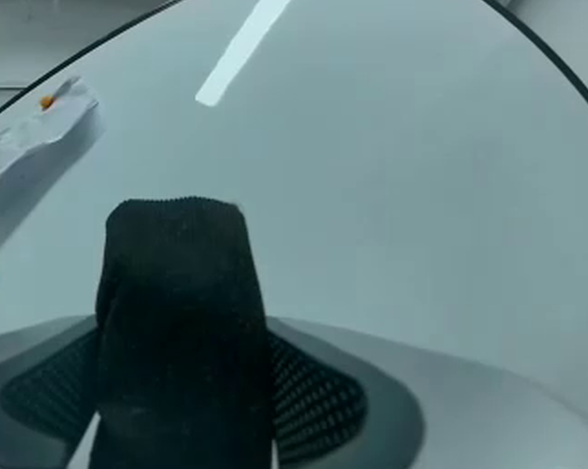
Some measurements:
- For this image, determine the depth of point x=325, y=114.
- The depth is 11.5in.
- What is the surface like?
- It is a smooth, pale, glossy surface with a dark curved rim.
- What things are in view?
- A black-covered gripper, a crumpled white item, and a pale tabletop
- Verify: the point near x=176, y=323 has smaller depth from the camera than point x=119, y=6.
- yes
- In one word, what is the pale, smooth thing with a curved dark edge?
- Table
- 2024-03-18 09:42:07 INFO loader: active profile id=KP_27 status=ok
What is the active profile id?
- KP_27
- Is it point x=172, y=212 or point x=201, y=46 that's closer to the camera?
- Closer: point x=172, y=212
